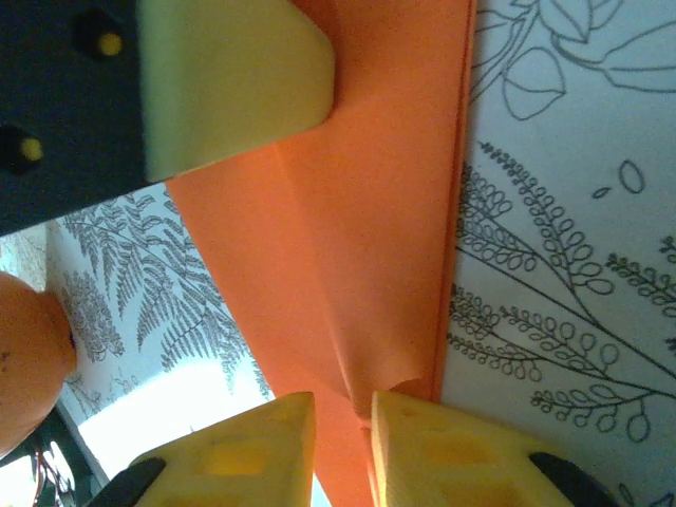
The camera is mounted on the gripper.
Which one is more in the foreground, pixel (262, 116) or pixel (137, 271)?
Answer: pixel (262, 116)
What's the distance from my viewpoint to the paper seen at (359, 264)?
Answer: 85 millimetres
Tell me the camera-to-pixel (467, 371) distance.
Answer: 78 millimetres
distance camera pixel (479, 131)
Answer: 67 millimetres
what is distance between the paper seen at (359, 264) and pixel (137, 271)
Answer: 114 millimetres
